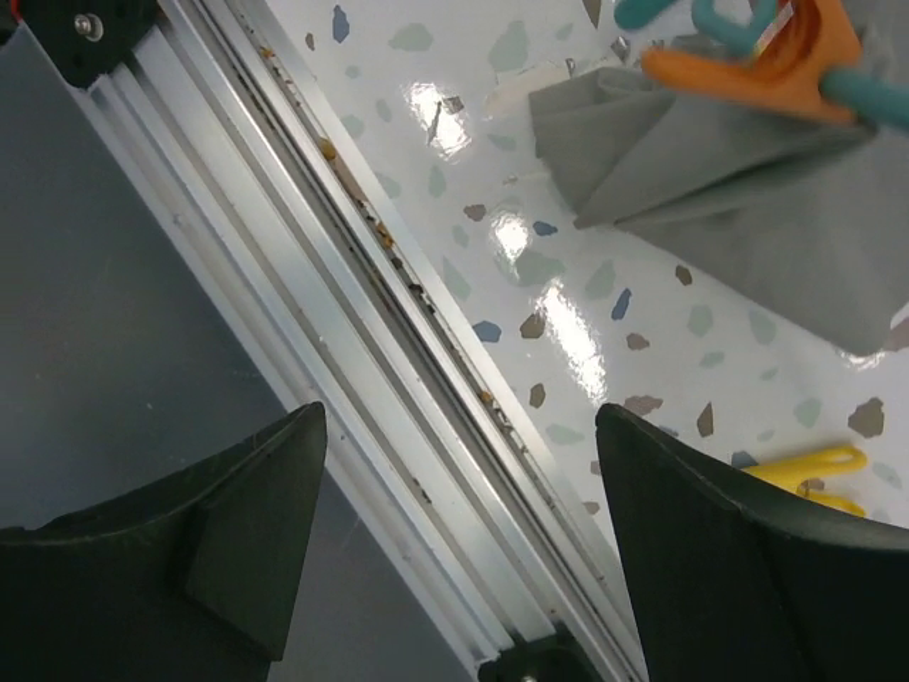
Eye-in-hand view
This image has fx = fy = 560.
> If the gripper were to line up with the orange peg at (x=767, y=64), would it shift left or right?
Right.
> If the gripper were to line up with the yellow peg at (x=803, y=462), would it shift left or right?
Right.
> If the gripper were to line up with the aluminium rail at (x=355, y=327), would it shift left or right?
Left.
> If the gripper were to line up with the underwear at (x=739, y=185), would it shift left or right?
Right.
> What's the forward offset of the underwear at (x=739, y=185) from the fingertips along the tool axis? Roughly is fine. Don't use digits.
Twelve centimetres.
